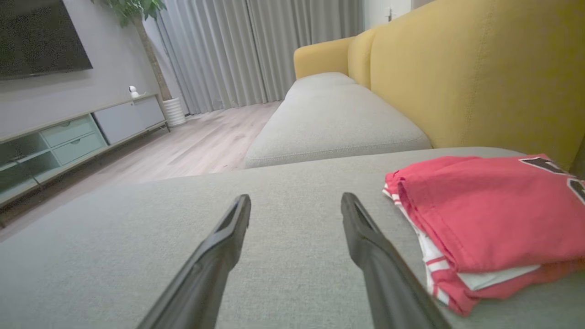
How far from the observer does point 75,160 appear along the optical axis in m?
1.801

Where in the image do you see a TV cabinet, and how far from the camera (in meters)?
[68,142], 1.759 meters

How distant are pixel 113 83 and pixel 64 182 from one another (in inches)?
51.06

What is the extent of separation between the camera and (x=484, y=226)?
7.67 inches

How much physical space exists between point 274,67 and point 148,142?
6.941ft

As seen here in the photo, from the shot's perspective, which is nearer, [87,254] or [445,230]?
[445,230]

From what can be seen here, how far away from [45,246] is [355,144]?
67.1 centimetres

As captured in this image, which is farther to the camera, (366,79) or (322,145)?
(366,79)

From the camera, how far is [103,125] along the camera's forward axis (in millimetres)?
2056

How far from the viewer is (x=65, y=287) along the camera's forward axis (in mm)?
268

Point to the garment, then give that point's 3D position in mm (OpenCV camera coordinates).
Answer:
[484,214], at (177, 29, 203)

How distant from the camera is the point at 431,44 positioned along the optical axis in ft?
1.972

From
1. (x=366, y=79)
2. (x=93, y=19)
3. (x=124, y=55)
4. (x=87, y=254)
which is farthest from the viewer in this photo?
(x=124, y=55)

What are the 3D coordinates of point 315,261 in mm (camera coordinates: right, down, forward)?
(23, 83, 236)

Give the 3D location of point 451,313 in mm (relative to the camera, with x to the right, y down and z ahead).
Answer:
(128, 105, 175)

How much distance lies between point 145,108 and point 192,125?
0.596 meters

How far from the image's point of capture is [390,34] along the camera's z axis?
0.989 meters

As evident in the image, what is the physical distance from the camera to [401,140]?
0.598m

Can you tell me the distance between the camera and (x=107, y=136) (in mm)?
2093
